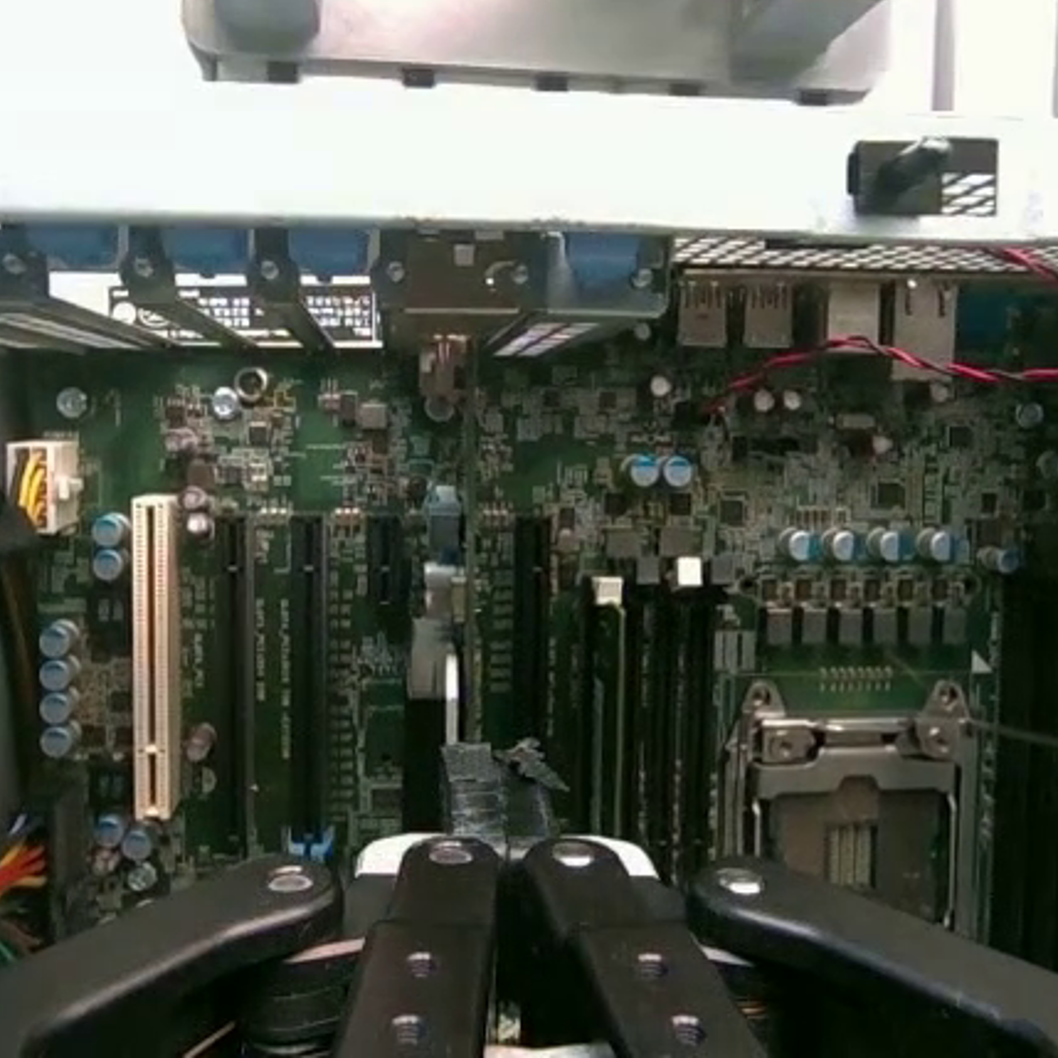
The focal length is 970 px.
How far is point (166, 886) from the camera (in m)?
0.270
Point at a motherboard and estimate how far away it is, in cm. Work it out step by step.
Position in the image: (689, 588)
Edges: (41, 586), (1002, 610)
Apparent size = √((1002 − 41)² + (610 − 586)²) = 961 px
True size ≈ 27.4 cm
Distance from the camera = focal length × true size ÷ apparent size = 970 × 27.4 ÷ 961 = 27.7 cm
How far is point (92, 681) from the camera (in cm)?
26.6
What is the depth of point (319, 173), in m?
0.117
